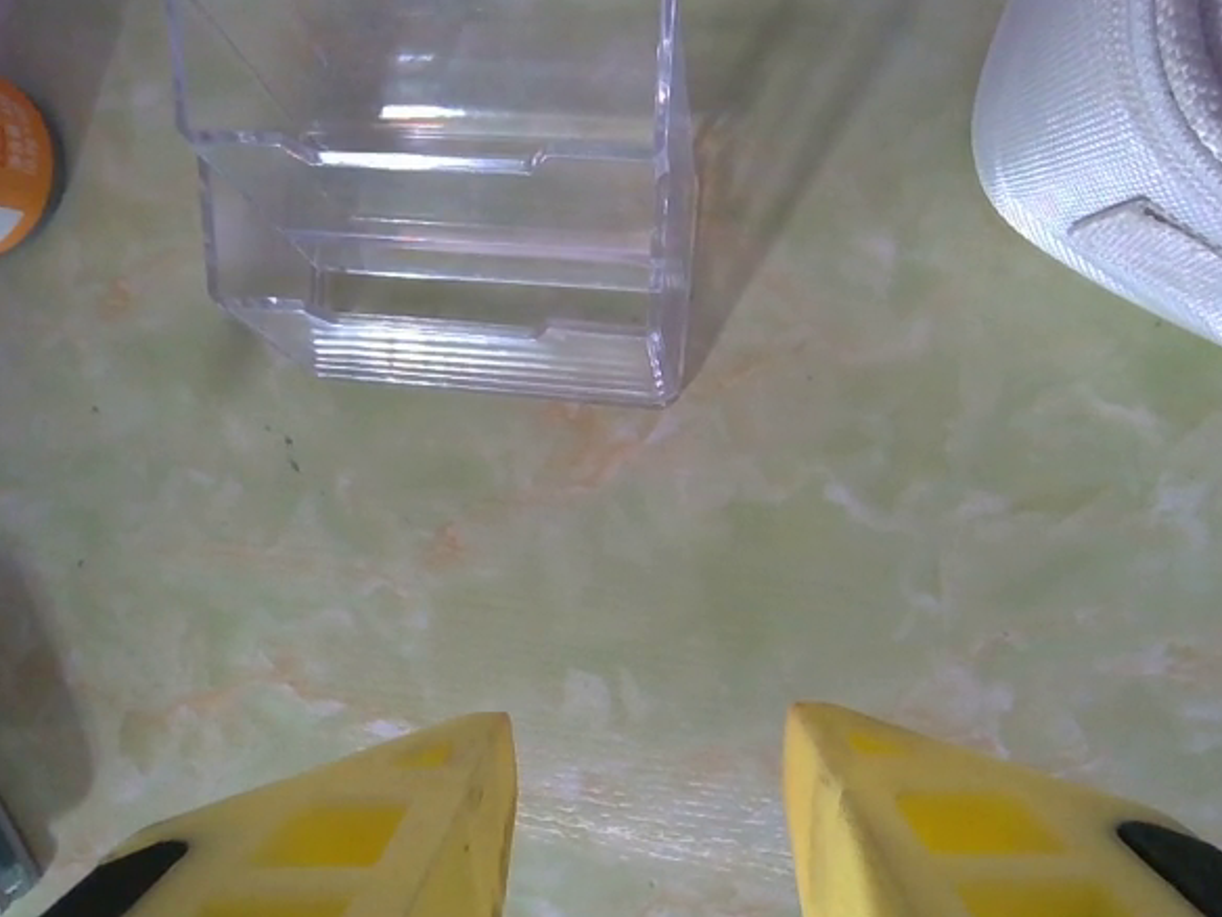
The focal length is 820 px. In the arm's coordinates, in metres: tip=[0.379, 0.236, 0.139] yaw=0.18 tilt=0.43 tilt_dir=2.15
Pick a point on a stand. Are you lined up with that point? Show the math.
Stand: at (450, 176)
Where the gripper would land: (728, 547)
Error right in the image ≈ -0.071 m
Error up in the image ≈ 0.100 m
Image right, in the arm's axes = (cos(yaw), sin(yaw)) = (cos(0.18), sin(0.18)) = (0.984, 0.179)
Image up, in the arm's axes = (-sin(yaw), cos(yaw)) = (-0.179, 0.984)
Move = error right * image right + error up * image up = -0.071 * (0.984, 0.179) + 0.100 * (-0.179, 0.984) = (-0.088, 0.086) m
Target = tip + move = (0.379, 0.236) + (-0.088, 0.086) = (0.291, 0.322) m
Length of the move = sqrt((-0.088)^2 + 0.086^2) = 0.123 m
Lined up (within 0.02 m)? 0.123 >= 0.02, so no
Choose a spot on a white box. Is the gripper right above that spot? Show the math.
White box: at (1151, 132)
Where the gripper would land: (728, 547)
Error right in the image ≈ 0.069 m
Error up in the image ≈ 0.077 m
Image right, in the arm's axes = (cos(yaw), sin(yaw)) = (cos(0.18), sin(0.18)) = (0.984, 0.179)
Image up, in the arm's axes = (-sin(yaw), cos(yaw)) = (-0.179, 0.984)
Move = error right * image right + error up * image up = 0.069 * (0.984, 0.179) + 0.077 * (-0.179, 0.984) = (0.054, 0.088) m
Target = tip + move = (0.379, 0.236) + (0.054, 0.088) = (0.433, 0.324) m
Length of the move = sqrt(0.054^2 + 0.088^2) = 0.103 m
Lined up (within 0.02 m)? 0.103 >= 0.02, so no
